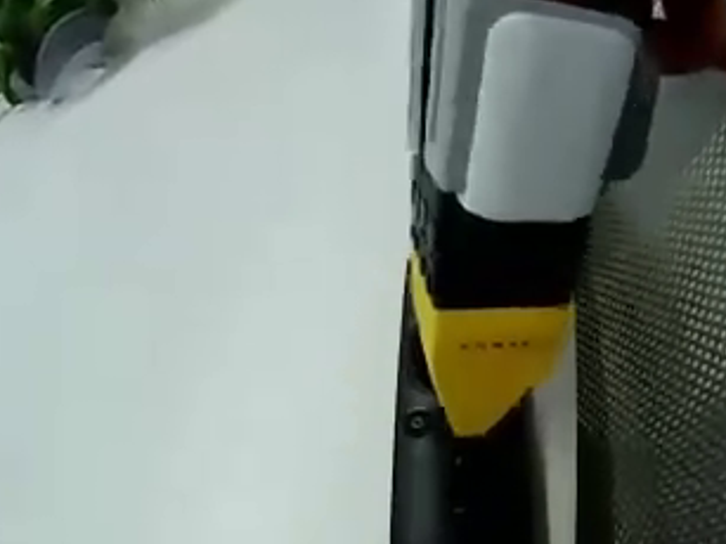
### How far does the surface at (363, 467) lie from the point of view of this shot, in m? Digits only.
0.137

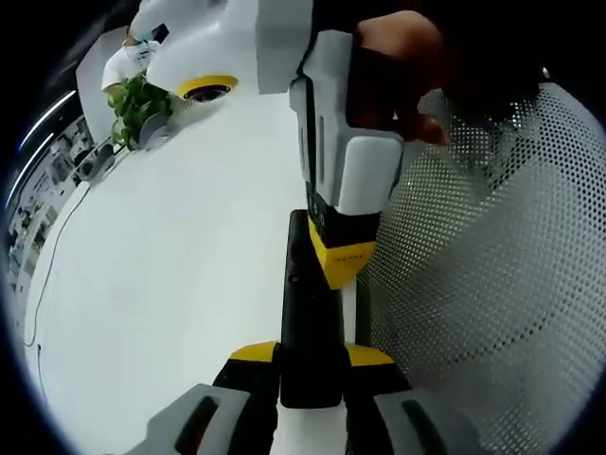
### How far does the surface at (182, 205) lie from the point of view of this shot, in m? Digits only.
0.201

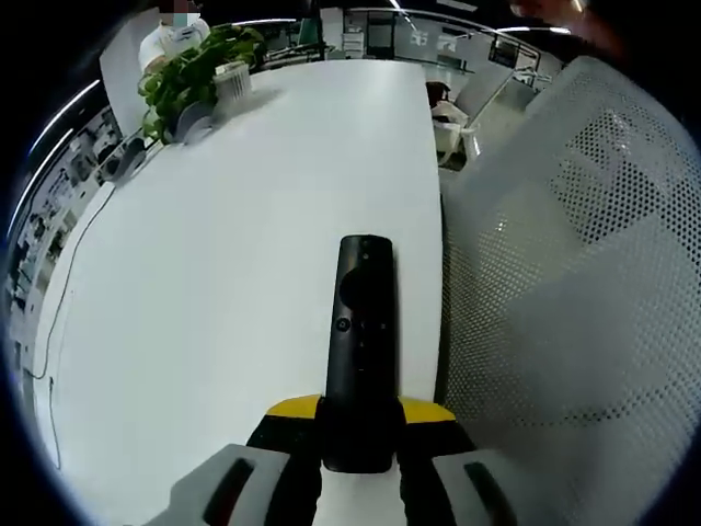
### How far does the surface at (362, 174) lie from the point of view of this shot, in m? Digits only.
0.213

